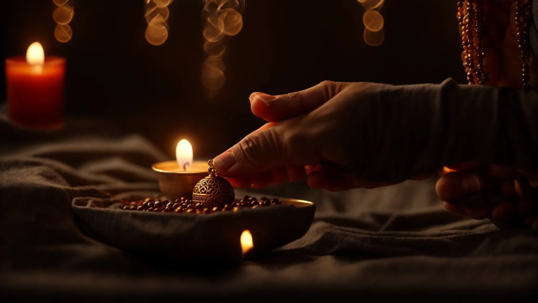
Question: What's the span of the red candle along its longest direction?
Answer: about 0.075 meters

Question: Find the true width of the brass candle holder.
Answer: about 0.043 meters

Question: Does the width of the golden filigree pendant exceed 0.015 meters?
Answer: yes

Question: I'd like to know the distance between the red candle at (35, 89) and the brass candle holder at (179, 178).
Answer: about 0.148 meters

